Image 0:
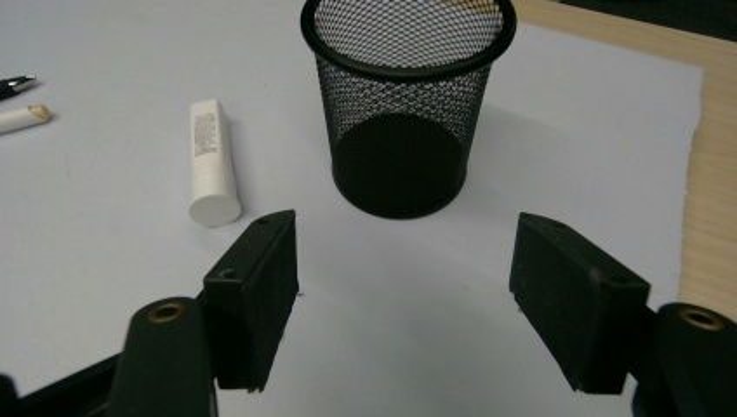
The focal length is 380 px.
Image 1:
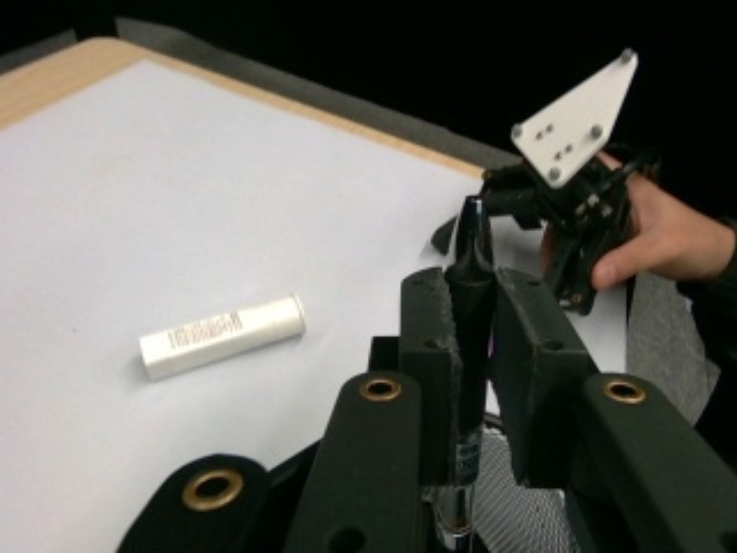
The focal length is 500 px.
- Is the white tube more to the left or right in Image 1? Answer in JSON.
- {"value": "left"}
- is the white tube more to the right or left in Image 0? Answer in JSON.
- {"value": "left"}
